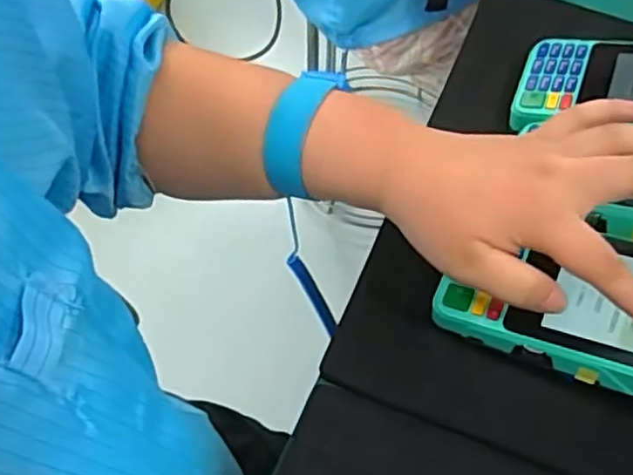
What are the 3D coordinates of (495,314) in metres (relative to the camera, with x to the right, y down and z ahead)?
(0.093, 0.040, 0.348)

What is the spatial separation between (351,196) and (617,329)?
0.489ft

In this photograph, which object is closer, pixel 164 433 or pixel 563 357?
pixel 164 433

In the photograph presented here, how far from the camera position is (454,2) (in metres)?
0.80

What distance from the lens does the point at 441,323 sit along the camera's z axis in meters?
0.36

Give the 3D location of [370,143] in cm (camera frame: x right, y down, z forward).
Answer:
(2.8, -4.6, 34.1)

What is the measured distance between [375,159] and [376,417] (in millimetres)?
135

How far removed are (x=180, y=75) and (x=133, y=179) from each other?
5.9 centimetres

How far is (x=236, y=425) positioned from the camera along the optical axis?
1.778 feet

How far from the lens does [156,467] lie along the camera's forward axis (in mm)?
227

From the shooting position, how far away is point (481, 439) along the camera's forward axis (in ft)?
1.16

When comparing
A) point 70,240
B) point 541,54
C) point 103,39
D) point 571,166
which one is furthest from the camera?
point 541,54

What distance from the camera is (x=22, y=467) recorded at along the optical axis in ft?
0.60

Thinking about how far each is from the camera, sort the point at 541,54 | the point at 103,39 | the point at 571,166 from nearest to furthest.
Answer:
the point at 571,166 < the point at 103,39 < the point at 541,54

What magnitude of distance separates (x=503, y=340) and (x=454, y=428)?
0.181 ft

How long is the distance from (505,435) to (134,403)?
8.25 inches

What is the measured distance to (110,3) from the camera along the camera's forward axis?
0.37m

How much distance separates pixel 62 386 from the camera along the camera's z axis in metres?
0.20

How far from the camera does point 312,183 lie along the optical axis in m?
0.36

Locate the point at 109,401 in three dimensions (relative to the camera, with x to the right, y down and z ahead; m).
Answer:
(-0.064, 0.051, 0.215)

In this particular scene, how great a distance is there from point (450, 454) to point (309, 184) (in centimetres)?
15.9

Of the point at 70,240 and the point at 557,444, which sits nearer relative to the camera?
the point at 70,240

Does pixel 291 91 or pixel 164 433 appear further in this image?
pixel 291 91
